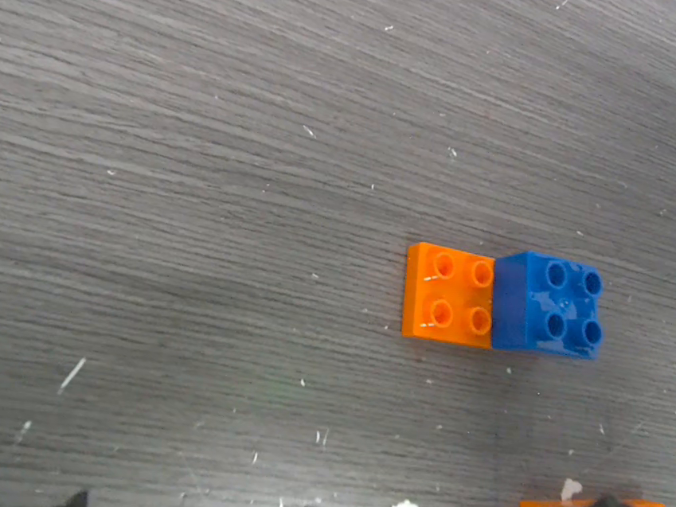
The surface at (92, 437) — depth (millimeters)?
153
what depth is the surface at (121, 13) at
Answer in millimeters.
175
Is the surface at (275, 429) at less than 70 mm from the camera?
nope
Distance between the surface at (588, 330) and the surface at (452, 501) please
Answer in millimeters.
75
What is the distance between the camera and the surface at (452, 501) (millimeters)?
195
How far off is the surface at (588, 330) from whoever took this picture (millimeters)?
193
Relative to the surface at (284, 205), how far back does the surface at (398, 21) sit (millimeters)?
32
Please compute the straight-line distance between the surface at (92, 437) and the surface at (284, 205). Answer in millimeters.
90
